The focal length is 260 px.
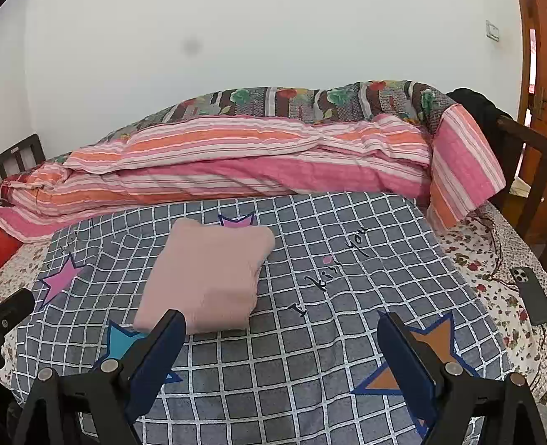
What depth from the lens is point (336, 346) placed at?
29.8 centimetres

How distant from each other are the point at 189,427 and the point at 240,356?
0.408 feet

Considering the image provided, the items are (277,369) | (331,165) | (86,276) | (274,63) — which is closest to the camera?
(277,369)

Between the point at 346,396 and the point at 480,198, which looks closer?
the point at 346,396

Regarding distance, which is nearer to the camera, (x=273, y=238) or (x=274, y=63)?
(x=273, y=238)

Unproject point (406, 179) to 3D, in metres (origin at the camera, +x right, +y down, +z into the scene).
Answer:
(0.333, -0.115, 0.578)

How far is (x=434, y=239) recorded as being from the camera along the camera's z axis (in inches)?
18.25

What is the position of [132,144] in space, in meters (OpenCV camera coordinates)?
(-0.399, -0.229, 0.628)

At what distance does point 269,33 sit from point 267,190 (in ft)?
1.66

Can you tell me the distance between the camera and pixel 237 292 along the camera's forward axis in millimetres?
333

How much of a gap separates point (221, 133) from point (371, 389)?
612 mm

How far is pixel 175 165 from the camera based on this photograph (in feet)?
2.00

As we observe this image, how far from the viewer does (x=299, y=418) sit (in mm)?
239

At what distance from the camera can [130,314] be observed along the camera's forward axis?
365mm

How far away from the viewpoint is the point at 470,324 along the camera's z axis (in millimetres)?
287

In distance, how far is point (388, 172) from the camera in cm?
57.2

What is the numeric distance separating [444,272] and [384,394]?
270 mm
